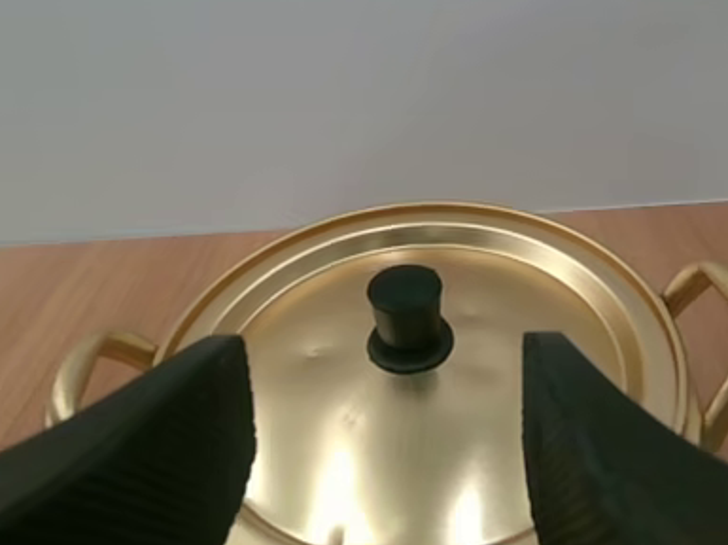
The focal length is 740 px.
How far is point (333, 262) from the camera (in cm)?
27.8
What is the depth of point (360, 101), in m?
0.406
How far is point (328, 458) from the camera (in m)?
0.196
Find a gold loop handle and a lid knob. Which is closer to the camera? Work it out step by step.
Gold loop handle: pixel (702, 275), depth ~ 23.7 cm
Lid knob: pixel (411, 335), depth ~ 21.4 cm
Depths: 21.4 < 23.7
Answer: lid knob
